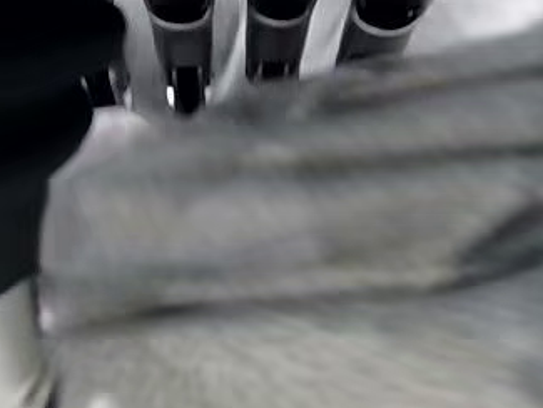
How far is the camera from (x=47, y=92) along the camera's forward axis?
6.5 cm

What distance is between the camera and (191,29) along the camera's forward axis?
11.6 centimetres

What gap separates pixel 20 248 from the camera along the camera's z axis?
8.0 cm

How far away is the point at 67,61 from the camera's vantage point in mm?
69
